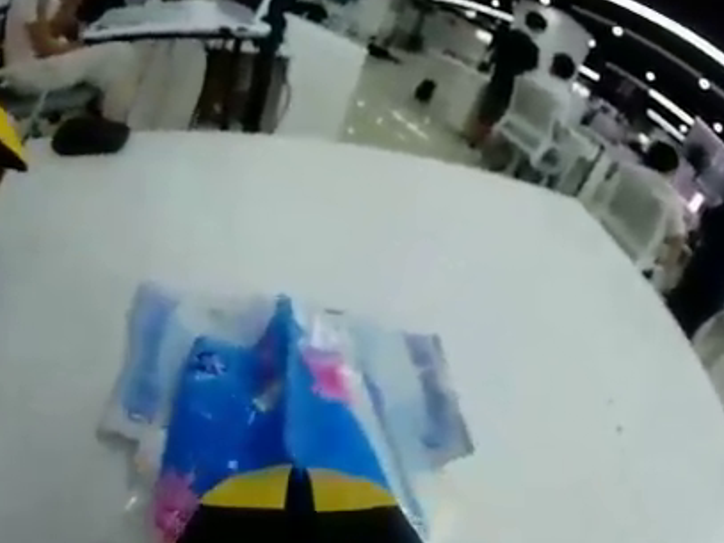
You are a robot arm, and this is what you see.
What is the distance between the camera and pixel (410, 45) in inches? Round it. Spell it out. Two hundred four inches.
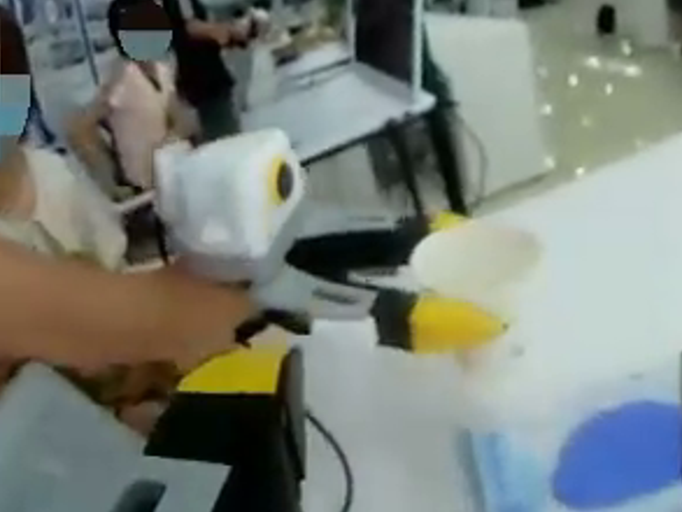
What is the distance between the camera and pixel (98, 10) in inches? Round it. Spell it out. One hundred twenty-five inches.
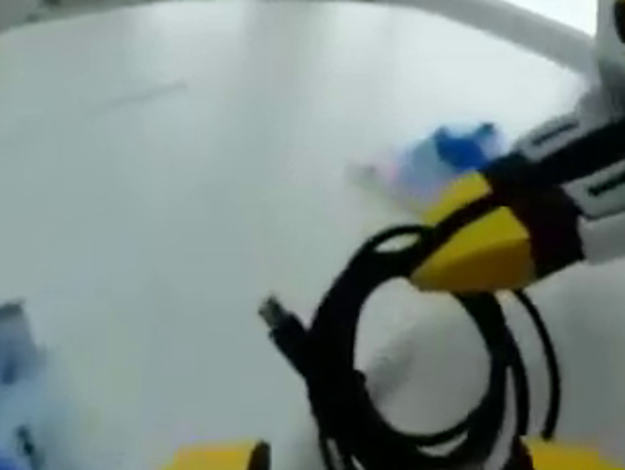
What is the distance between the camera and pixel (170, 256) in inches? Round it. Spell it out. Nine inches.
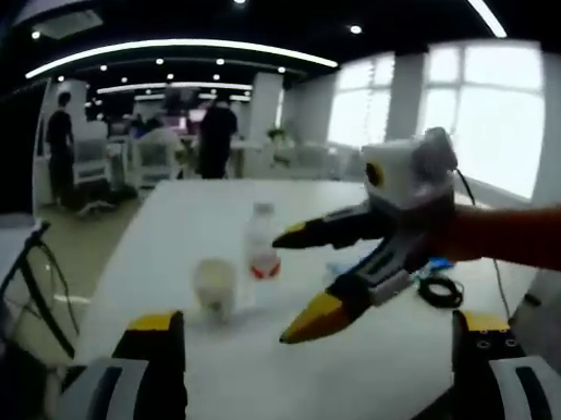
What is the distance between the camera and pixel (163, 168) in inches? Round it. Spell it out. Ninety-one inches.
